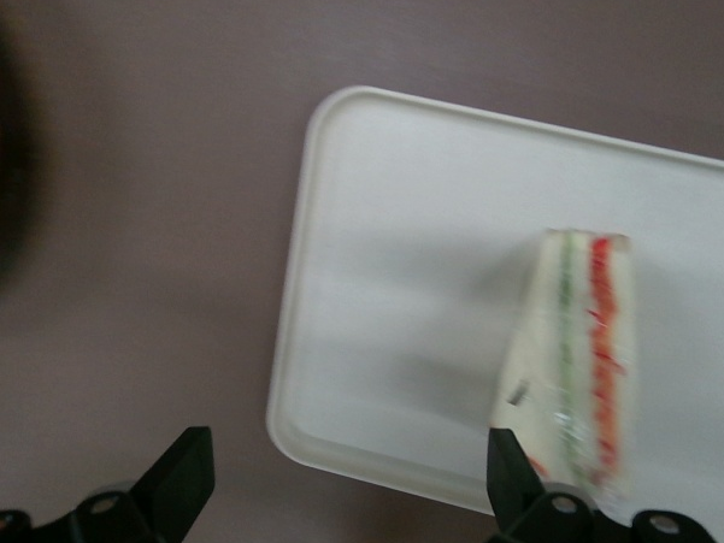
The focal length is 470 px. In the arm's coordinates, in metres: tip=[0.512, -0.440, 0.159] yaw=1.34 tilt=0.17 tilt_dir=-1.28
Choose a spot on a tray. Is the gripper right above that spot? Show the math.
Tray: pixel (398, 289)
Going straight down, the gripper lands at: (402, 305)
Gap right in the picture ≈ -0.003 m
Gap up in the picture ≈ 0.010 m
Picture right, in the arm's axes = (cos(yaw), sin(yaw)) = (cos(1.34), sin(1.34)) = (0.229, 0.973)
Picture up, in the arm's axes = (-sin(yaw), cos(yaw)) = (-0.973, 0.229)
Move = gap right × picture right + gap up × picture up = -0.003 × (0.229, 0.973) + 0.010 × (-0.973, 0.229) = (-0.010, -0.001) m
Target = tip + move = (0.512, -0.440) + (-0.010, -0.001) = (0.502, -0.441) m
Length of the move = √((-0.010)² + (-0.001)²) = 0.010 m
Lined up (within 0.02 m)? 0.010 < 0.02, so yes
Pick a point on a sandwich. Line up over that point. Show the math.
Sandwich: pixel (577, 369)
Going straight down, the gripper lands at: (402, 305)
Gap right in the picture ≈ 0.099 m
Gap up in the picture ≈ -0.015 m
Picture right, in the arm's axes = (cos(yaw), sin(yaw)) = (cos(1.34), sin(1.34)) = (0.229, 0.973)
Picture up, in the arm's axes = (-sin(yaw), cos(yaw)) = (-0.973, 0.229)
Move = gap right × picture right + gap up × picture up = 0.099 × (0.229, 0.973) + (-0.015) × (-0.973, 0.229) = (0.037, 0.093) m
Target = tip + move = (0.512, -0.440) + (0.037, 0.093) = (0.549, -0.347) m
Length of the move = √(0.037² + 0.093²) = 0.100 m
Lined up to begin with (within 0.02 m)? 0.100 ≥ 0.02, so no
